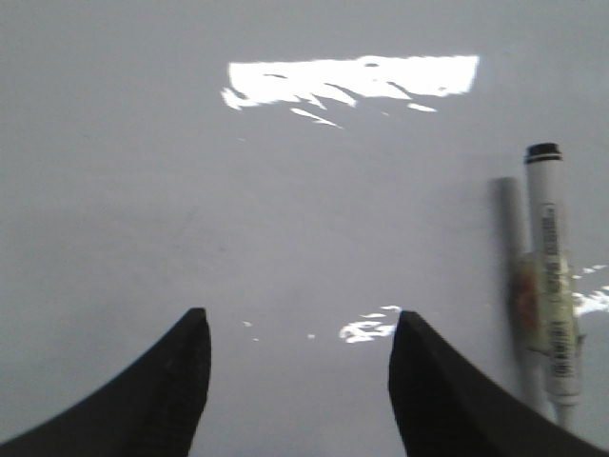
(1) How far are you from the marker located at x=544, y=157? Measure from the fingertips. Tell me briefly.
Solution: 15.9 cm away.
